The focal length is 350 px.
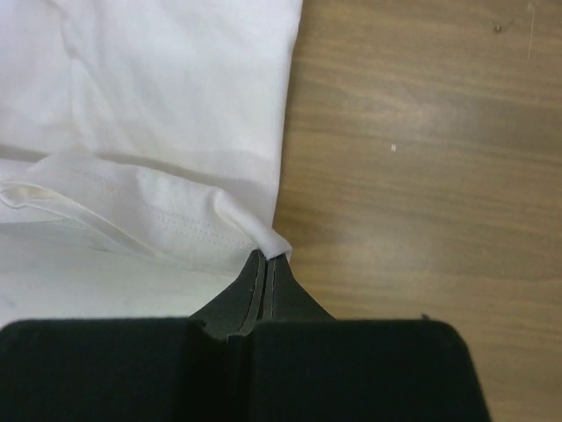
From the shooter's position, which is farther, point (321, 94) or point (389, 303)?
point (389, 303)

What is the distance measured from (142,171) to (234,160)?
0.045 metres

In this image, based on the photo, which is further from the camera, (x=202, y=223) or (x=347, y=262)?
(x=347, y=262)

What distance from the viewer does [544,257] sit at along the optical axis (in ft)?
0.635

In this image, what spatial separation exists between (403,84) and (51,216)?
188 millimetres

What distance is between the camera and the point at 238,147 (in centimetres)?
17.8

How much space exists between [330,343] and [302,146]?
0.519 ft

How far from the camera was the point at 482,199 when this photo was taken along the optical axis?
0.187 metres

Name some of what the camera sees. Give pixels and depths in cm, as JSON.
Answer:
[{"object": "shirt", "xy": [167, 132], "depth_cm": 17.6}]

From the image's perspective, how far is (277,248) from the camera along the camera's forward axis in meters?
0.143

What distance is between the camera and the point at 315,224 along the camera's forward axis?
194 mm

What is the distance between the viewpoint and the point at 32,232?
179 mm

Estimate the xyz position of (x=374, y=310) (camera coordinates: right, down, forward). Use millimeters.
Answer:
(55, 59, 207)

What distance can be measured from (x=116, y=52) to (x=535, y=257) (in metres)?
0.248

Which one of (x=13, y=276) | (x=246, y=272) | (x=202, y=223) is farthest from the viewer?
(x=13, y=276)

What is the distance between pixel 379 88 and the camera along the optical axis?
17.4 cm

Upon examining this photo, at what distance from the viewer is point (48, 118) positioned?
0.581 feet

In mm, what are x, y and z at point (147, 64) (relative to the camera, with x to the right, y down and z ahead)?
(-66, -72, 167)
